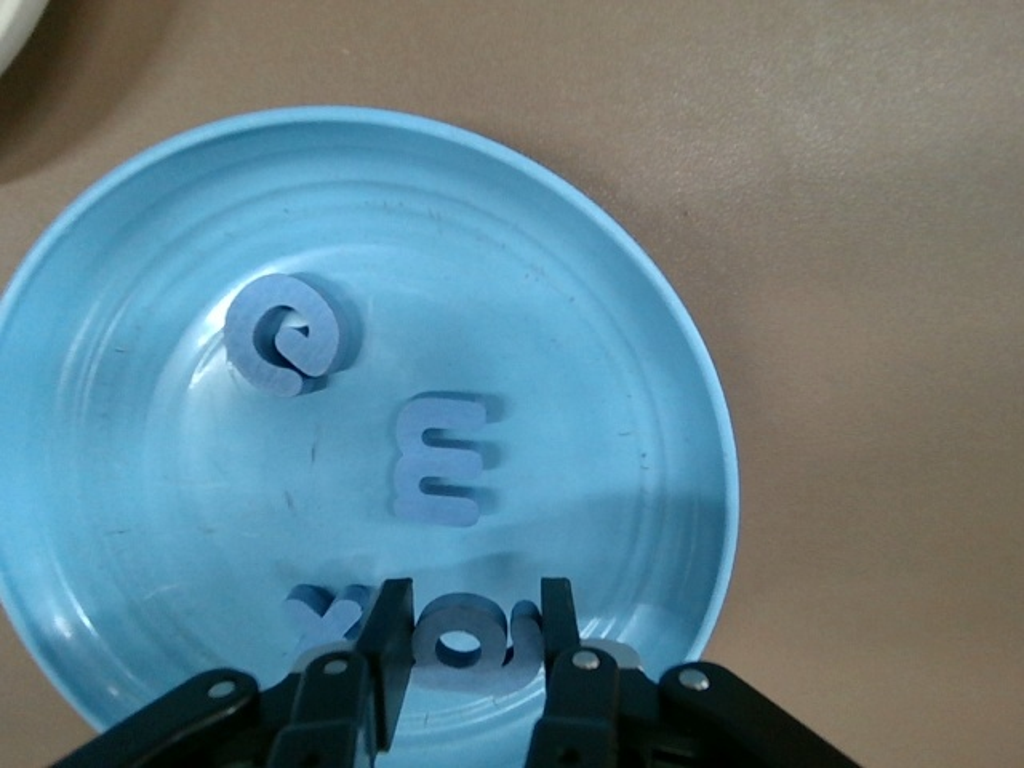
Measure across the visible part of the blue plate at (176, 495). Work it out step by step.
Real size ≈ 13.0 cm
Opposite edges: (329, 107), (374, 583)
Apparent size = sqrt((374 - 329)^2 + (583 - 107)^2) = 478 px
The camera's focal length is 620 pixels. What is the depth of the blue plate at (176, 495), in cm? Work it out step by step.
Distance = focal length * real size / apparent size = 620 * 13.0 / 478 = 16.9 cm
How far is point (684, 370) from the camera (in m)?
0.154
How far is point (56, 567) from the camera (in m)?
0.173
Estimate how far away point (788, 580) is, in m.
0.185
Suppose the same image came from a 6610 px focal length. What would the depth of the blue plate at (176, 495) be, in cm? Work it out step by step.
Distance = focal length * real size / apparent size = 6610 * 13.0 / 478 = 179.8 cm
